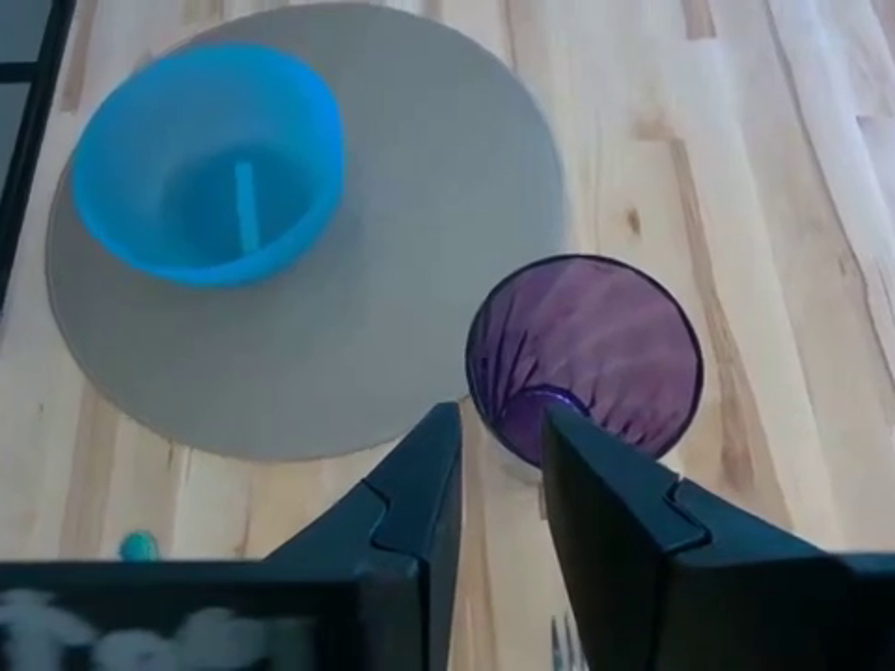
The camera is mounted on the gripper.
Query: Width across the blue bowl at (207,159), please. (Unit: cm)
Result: 16.7 centimeters
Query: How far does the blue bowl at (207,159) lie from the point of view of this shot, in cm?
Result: 44.7 centimeters
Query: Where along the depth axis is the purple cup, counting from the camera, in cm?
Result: 26.2 centimeters
